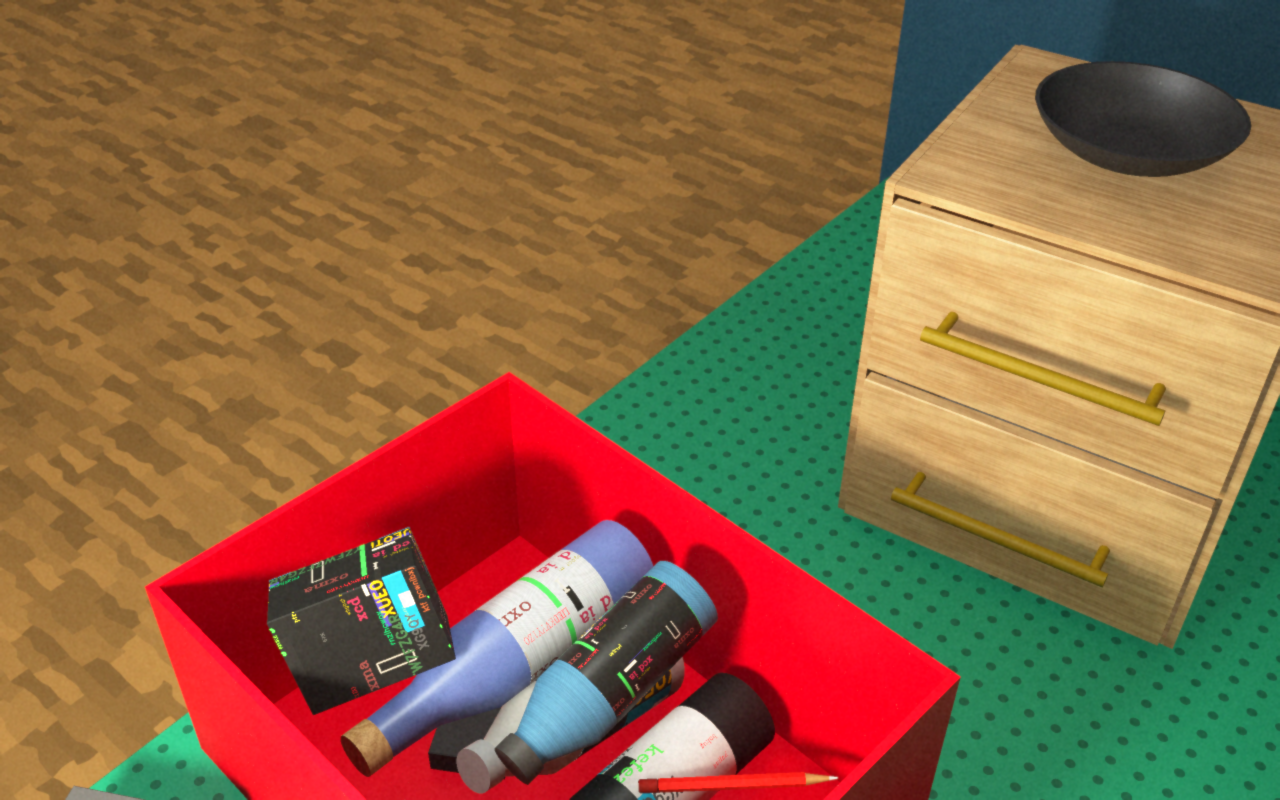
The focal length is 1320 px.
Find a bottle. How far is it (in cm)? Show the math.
Position in the image: (506, 643)
Edge pixels: (352, 761), (639, 542)
Size in the image = sqrt((639 - 352)^2 + (761 - 542)^2) = 361 px
Physical size: about 23.4 cm
Depth = focal length * physical size / size in the image = 1320 * 23.4 / 361 = 85.6 cm
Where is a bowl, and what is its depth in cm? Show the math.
Position in the image: (1141, 117)
Edge pixels: (1037, 105), (1248, 135)
Size in the image = sqrt((1248 - 1037)^2 + (135 - 105)^2) = 213 px
Physical size: about 14.2 cm
Depth = focal length * physical size / size in the image = 1320 * 14.2 / 213 = 88.0 cm
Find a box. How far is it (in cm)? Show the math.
Position in the image: (359, 621)
Edge pixels: (281, 651), (436, 590)
Size in the image = sqrt((436 - 281)^2 + (651 - 590)^2) = 167 px
Physical size: about 9.8 cm
Depth = focal length * physical size / size in the image = 1320 * 9.8 / 167 = 77.5 cm
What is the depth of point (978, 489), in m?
1.007
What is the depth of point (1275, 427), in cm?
120.2
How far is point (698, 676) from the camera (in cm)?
97.8
